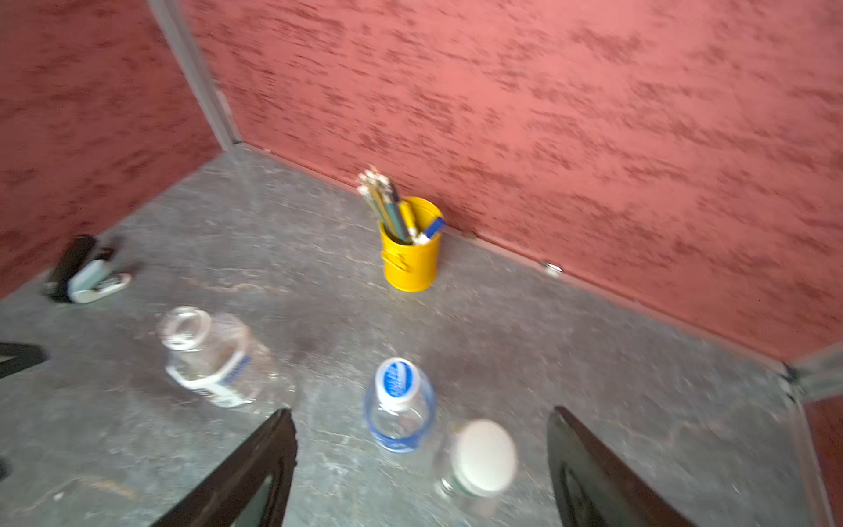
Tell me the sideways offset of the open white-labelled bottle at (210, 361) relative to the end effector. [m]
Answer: Estimate: 0.175 m left.
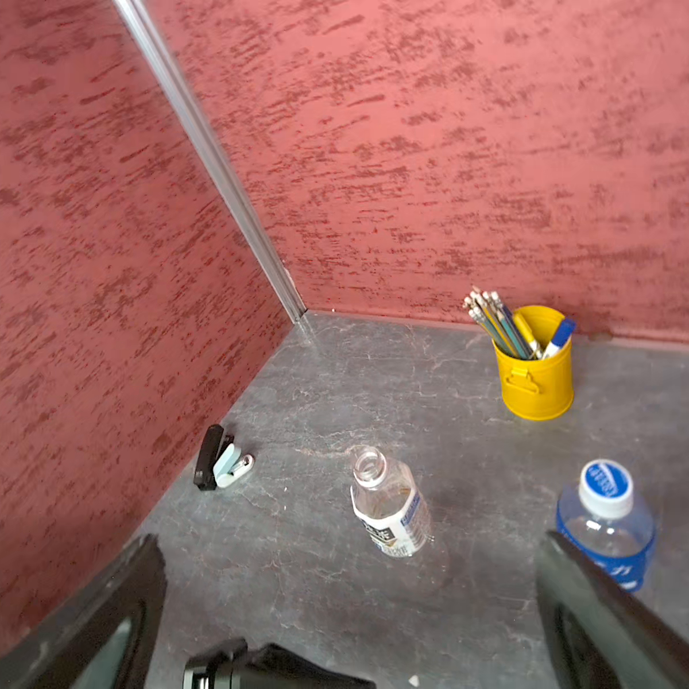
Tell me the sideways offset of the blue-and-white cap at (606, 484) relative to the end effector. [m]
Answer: Estimate: 0.176 m right.
